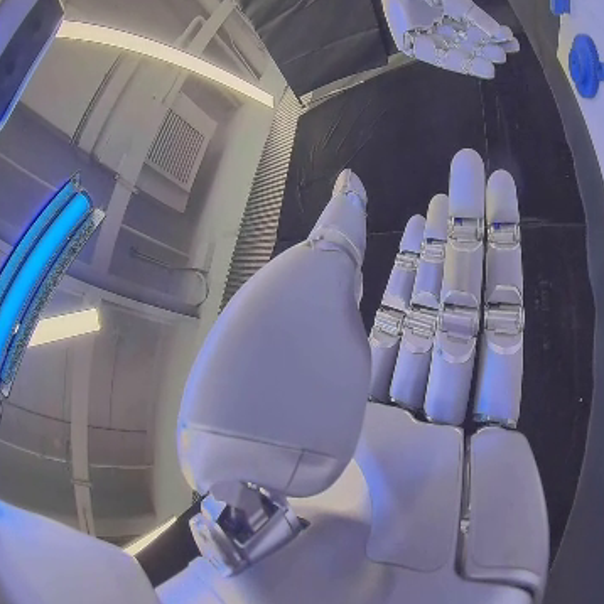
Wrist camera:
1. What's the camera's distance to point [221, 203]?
204.0 cm
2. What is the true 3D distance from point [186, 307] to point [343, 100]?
189.0 cm
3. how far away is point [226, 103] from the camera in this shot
214.5 cm
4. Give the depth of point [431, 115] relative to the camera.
69.2 cm
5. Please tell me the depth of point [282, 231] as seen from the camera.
127.8 cm
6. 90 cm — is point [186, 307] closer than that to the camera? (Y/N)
N
